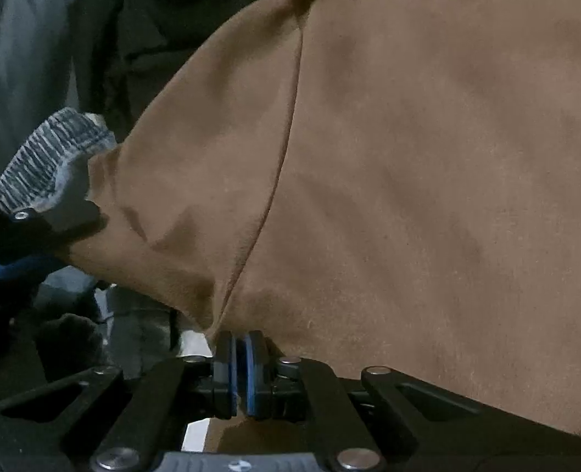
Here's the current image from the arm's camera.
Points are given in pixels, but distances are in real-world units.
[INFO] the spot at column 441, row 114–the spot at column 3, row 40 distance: 39.6 centimetres
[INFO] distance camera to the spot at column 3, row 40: 29.5 centimetres
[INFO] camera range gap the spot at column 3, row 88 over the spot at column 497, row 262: 16.7 centimetres
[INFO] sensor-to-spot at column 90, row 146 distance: 30.3 centimetres
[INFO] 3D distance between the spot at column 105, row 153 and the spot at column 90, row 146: 1.9 centimetres
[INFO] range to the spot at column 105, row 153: 30.0 centimetres
